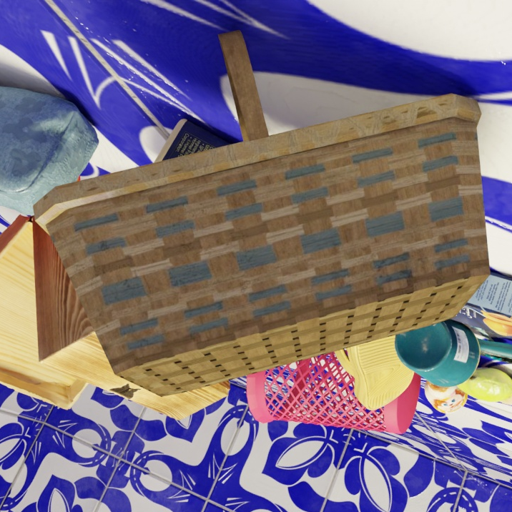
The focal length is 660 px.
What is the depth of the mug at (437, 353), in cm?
70.1
